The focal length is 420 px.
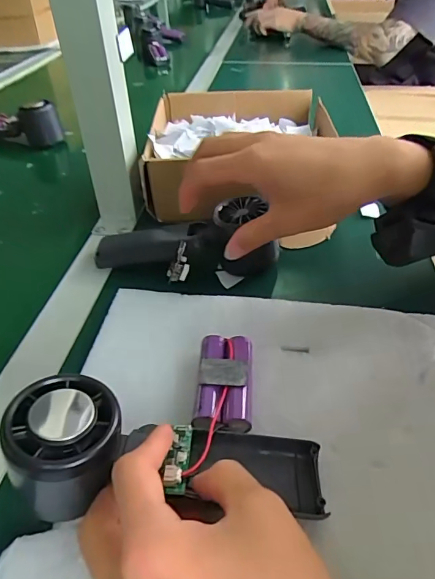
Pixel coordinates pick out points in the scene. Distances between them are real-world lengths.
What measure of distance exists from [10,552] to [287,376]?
187 millimetres

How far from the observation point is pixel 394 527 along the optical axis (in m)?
0.220

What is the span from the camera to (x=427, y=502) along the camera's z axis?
0.226 m

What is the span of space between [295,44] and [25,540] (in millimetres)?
1301

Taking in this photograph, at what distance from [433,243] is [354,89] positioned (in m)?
0.903

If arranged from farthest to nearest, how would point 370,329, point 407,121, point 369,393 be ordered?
1. point 407,121
2. point 370,329
3. point 369,393

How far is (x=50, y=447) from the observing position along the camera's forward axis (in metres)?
0.193

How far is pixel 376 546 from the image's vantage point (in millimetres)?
214

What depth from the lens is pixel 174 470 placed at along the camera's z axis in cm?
21.1

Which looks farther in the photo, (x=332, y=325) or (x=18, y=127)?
(x=18, y=127)

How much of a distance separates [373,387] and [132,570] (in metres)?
0.196

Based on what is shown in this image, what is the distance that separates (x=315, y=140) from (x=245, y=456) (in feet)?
0.655

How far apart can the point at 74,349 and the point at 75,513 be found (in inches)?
5.00

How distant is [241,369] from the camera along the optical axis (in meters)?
0.270

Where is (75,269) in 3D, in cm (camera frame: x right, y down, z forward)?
(-13.0, -1.8, 38.5)

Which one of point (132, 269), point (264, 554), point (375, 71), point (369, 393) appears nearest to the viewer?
point (264, 554)

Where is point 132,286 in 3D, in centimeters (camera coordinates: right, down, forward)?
(-7.2, -0.2, 35.7)

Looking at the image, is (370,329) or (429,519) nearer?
(429,519)

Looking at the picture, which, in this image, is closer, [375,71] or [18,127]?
[18,127]

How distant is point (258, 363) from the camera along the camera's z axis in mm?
298

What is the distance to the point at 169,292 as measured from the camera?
0.353 m

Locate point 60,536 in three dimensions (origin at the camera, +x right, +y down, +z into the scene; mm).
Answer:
(-80, 126, 215)

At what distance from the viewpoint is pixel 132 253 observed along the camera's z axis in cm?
38.3
